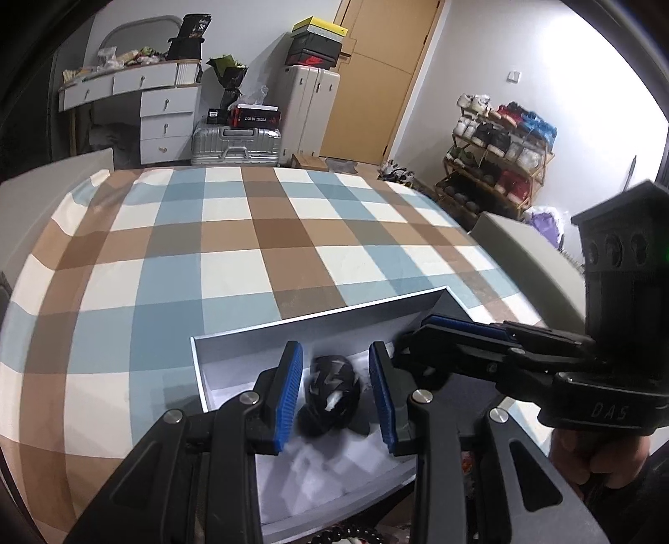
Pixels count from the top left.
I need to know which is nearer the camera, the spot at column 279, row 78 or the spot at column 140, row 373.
the spot at column 140, row 373

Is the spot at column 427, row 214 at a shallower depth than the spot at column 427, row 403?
no

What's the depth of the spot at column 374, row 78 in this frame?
1645 millimetres

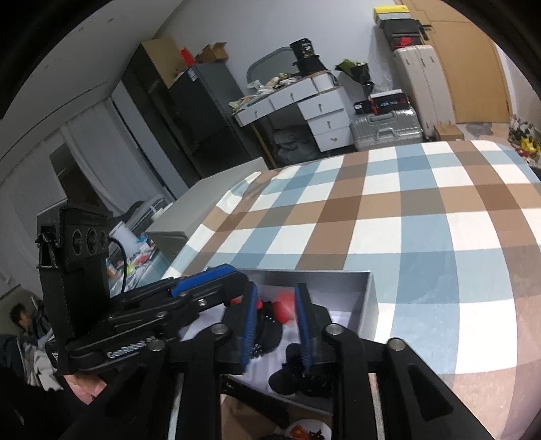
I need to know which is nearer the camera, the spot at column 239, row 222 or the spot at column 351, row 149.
the spot at column 239, row 222

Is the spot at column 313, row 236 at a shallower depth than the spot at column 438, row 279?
no

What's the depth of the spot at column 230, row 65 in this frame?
1687 millimetres

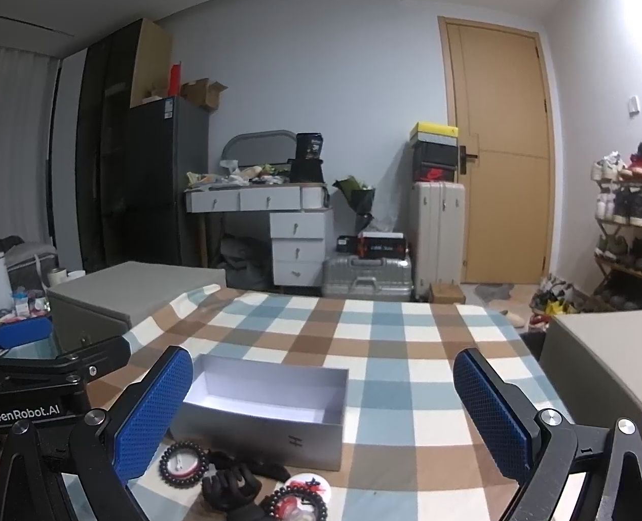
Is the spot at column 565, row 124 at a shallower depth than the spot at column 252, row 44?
yes

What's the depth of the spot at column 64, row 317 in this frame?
588 millimetres

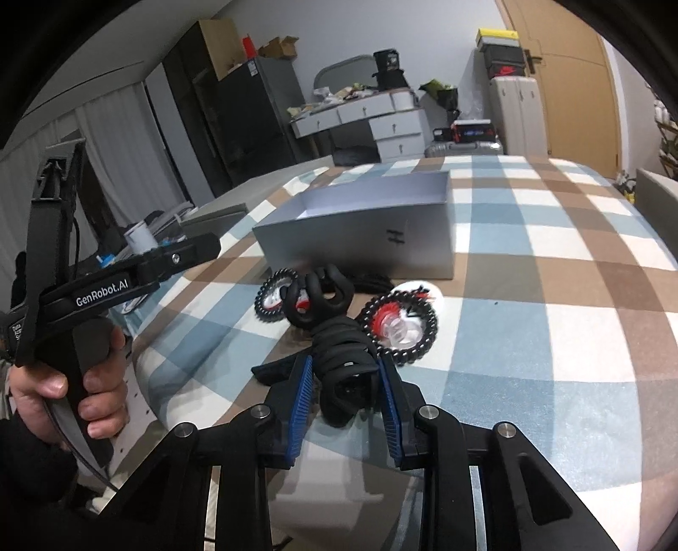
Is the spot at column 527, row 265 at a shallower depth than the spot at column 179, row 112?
yes

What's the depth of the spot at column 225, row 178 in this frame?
2356 millimetres

